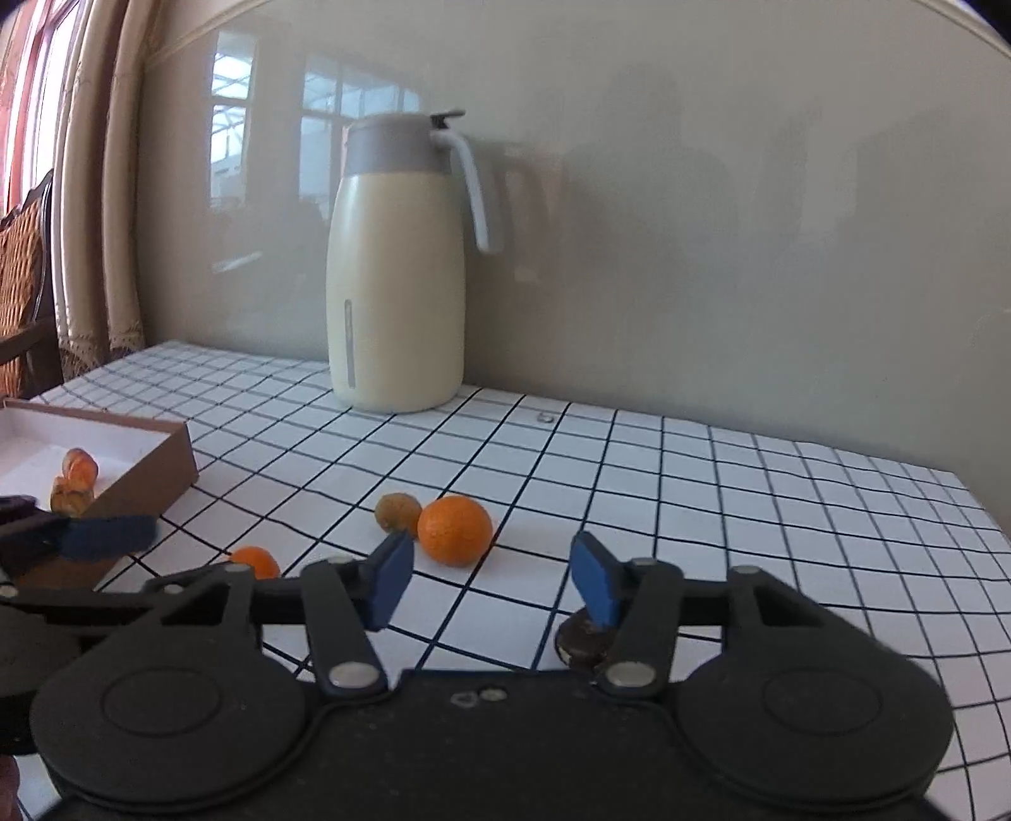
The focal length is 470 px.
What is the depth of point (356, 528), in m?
0.277
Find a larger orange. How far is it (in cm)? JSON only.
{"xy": [454, 525], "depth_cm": 24.2}
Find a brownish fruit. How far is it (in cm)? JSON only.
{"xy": [398, 511], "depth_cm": 26.4}
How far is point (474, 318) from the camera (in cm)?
49.2
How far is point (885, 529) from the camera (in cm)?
27.0
